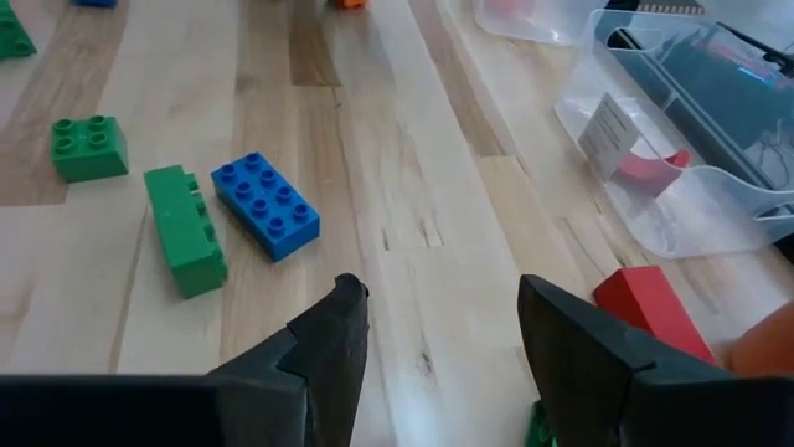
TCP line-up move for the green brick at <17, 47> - 28.8 centimetres to the left, 7.6 centimetres up
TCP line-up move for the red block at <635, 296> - 12.0 centimetres to the right, 5.9 centimetres down
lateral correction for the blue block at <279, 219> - left
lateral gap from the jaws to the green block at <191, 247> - 11.3 centimetres to the left
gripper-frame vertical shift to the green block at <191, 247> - 2.1 centimetres down
